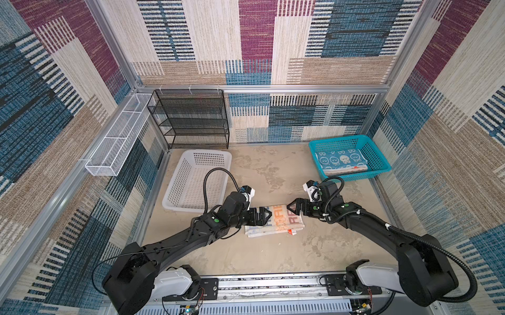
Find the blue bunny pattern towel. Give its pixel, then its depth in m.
(344, 160), 1.099 m
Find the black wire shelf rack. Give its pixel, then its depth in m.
(187, 118), 1.119 m
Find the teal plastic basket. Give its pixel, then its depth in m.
(377, 163), 1.043 m
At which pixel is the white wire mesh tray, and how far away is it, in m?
(132, 118), 0.871 m
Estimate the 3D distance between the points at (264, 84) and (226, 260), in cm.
81.3
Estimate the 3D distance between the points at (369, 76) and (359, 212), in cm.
70.3
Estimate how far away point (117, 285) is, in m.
0.422
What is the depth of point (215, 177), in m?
1.067
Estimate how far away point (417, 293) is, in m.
0.425
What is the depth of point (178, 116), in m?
1.103
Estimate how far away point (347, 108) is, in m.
1.084
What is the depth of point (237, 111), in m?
1.096
